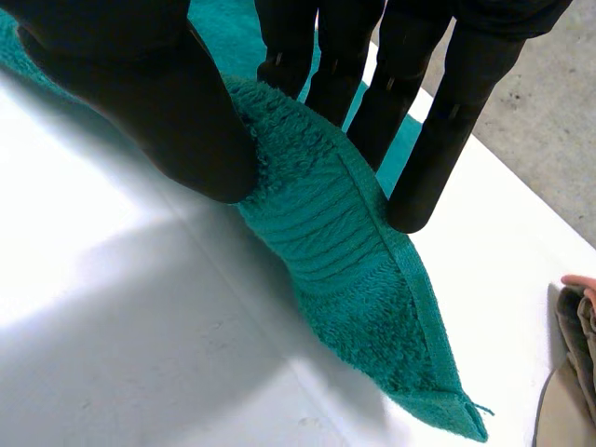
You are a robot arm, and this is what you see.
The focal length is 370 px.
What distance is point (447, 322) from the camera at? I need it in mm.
about 222 mm
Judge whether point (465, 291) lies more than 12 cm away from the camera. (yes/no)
yes
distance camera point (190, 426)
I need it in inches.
about 4.6 in
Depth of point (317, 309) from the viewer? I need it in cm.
about 14.2 cm
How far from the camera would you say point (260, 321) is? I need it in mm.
about 155 mm
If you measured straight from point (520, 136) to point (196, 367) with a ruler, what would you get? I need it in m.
about 0.583 m
